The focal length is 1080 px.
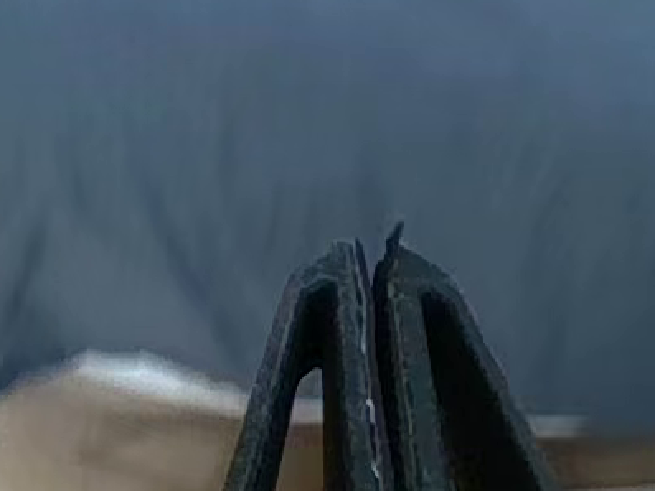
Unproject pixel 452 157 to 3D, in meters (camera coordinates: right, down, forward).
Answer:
(0.046, -0.032, 0.403)

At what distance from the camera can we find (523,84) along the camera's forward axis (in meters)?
0.393

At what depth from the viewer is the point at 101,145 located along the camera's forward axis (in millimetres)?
369

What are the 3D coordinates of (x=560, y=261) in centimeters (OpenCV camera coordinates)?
(9.3, 0.7, 44.2)

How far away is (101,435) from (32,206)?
51.7 centimetres

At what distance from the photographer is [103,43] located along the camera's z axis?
0.357 m

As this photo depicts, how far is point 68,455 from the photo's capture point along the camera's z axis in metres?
0.844

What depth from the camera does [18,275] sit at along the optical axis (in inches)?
16.00

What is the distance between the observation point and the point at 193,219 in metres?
0.393

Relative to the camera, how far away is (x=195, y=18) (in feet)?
1.189

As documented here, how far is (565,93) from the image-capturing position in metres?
0.396

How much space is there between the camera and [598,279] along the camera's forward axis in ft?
1.477

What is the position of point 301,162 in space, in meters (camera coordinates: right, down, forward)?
(-0.010, -0.029, 0.391)
